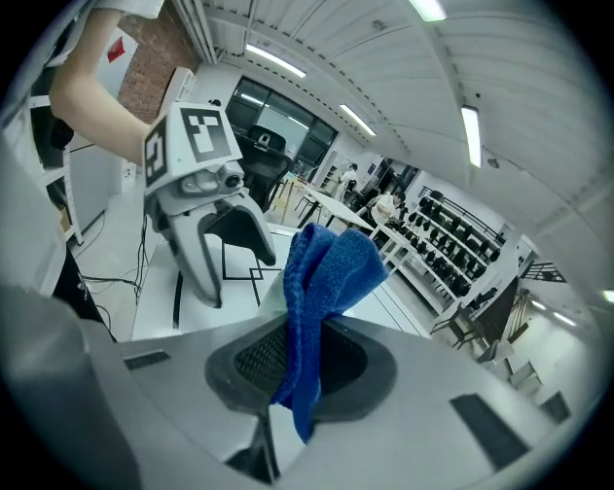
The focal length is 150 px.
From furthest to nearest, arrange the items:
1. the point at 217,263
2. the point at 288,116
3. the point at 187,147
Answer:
the point at 288,116, the point at 217,263, the point at 187,147

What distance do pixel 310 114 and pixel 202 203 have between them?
5294 mm

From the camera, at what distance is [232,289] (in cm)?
20.2

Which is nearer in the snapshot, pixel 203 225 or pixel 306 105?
pixel 203 225

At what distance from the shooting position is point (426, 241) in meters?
2.556

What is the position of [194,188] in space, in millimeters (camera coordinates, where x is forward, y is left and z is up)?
(110, 104, 52)

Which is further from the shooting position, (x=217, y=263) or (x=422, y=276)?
(x=422, y=276)

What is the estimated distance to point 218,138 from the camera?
0.111 m

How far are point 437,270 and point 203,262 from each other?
3570mm

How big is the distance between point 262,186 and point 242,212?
1100 mm

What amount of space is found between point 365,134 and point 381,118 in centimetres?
155.4

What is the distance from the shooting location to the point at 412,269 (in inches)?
131.10

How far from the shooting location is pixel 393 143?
10.230 ft

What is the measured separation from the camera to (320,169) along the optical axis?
4.723 m

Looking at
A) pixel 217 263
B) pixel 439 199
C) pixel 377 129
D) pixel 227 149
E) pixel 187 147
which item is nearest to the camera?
pixel 187 147

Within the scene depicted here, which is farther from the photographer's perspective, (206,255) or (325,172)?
(325,172)

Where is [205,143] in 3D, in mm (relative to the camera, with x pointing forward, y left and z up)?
(100, 92, 92)

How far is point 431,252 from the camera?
7.993 ft

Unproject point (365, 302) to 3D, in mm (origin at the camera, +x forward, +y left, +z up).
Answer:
(328, -140, -140)

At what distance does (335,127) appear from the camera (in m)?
3.868

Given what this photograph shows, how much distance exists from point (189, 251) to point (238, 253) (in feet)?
0.537

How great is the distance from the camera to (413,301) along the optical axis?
2.319 metres

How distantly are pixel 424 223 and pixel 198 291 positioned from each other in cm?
362.7
